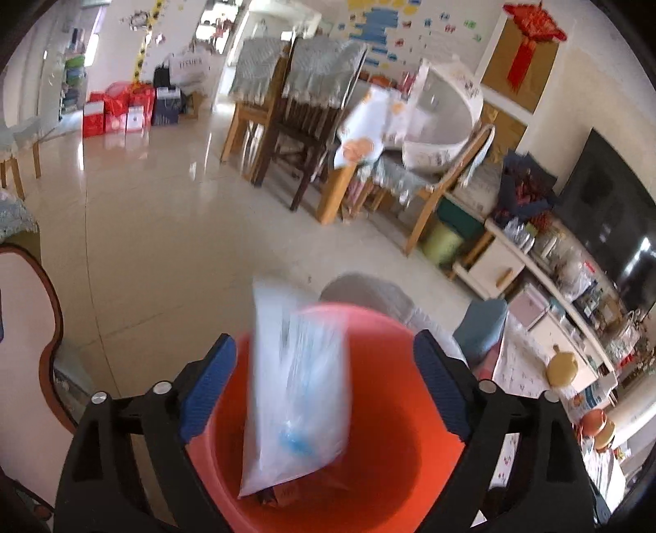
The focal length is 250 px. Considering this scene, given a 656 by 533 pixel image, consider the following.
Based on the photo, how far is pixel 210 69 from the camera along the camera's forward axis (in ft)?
6.412

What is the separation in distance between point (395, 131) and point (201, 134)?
1.902 metres

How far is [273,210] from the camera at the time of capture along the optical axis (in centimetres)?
133.2

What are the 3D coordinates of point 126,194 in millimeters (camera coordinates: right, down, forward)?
(-1078, -399, 1015)

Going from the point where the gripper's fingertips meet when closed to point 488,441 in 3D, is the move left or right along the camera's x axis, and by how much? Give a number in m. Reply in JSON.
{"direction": "right", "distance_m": 0.043}

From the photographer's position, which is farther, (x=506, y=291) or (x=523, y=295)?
(x=506, y=291)

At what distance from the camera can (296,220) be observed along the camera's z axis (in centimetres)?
132.0

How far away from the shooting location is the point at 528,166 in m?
1.046

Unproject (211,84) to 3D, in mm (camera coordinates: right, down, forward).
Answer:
(-1325, -2152, 2153)

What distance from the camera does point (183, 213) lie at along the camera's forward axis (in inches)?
42.40

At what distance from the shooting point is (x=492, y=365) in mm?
306

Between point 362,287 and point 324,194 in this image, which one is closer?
point 362,287

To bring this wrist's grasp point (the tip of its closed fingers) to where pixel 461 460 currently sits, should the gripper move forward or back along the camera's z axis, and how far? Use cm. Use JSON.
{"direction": "back", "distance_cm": 9.0}

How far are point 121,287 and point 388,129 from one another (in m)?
1.275

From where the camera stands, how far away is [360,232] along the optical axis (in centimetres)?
146.3

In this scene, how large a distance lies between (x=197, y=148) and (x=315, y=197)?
3.765ft

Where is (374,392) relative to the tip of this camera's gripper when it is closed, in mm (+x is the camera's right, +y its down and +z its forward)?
(53, 97, 107)

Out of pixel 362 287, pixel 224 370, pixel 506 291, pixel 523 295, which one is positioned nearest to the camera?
pixel 224 370

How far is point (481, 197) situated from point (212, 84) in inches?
117.74

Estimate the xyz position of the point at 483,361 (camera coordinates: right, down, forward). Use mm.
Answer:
(253, 148, 322)

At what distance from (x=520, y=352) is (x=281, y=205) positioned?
1.322 meters

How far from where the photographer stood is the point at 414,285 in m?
1.263

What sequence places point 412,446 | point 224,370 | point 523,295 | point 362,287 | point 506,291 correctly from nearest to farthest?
point 224,370, point 412,446, point 362,287, point 523,295, point 506,291

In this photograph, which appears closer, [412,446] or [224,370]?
[224,370]

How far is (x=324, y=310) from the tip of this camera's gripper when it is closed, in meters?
0.072

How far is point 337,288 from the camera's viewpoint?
35.9 cm

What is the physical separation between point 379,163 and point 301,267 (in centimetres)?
72.5
